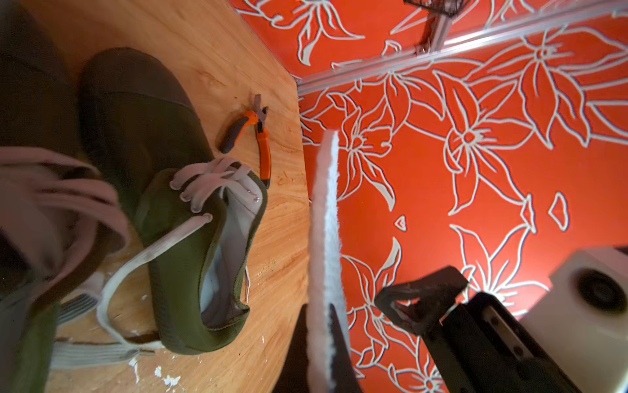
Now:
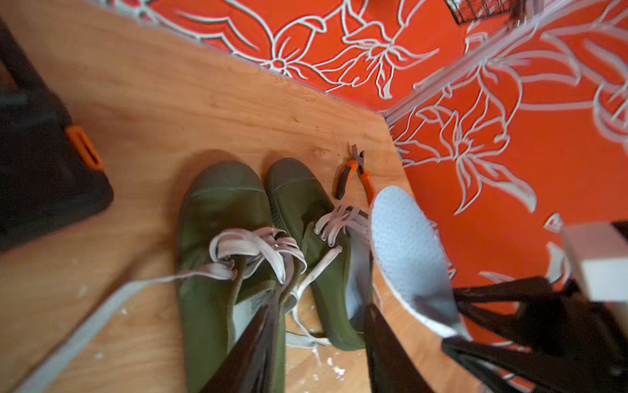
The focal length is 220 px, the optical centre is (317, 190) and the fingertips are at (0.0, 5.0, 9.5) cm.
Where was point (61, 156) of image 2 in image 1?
out of view
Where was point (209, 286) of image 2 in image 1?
out of view
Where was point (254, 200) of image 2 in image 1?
[27, 83]
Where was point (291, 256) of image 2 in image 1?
[91, 219]
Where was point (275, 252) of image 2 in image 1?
[31, 208]
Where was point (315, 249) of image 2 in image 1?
[165, 213]
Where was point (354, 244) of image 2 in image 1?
[232, 214]
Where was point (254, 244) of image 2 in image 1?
out of view
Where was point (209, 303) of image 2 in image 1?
out of view
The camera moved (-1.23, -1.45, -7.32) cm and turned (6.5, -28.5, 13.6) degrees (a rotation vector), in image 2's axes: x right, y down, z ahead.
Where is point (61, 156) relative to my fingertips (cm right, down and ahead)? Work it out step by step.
Match in image 1: out of view, so can't triangulate
Depth ≈ 15.1 cm
Right of the camera ≈ -17.6 cm
Down from the camera ≈ -2.1 cm
From the fingertips = (right, down, depth) - fingertips = (-17.6, -2.1, 15.1) - (0.0, 5.0, 9.5) = (-17.6, -7.1, 5.6) cm
Would closing now pinch that exact spot? no
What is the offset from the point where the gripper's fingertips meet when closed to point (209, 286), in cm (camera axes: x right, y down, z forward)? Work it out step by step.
Match in image 1: out of view, so can't triangulate
Depth ≈ 18.2 cm
Right of the camera ≈ -9.0 cm
Down from the camera ≈ 7.4 cm
From the fingertips = (right, down, depth) - fingertips = (-9.0, 7.4, 18.2) - (0.0, 5.0, 9.5) = (-9.0, 2.4, 8.7) cm
Would closing now pinch that exact spot? no
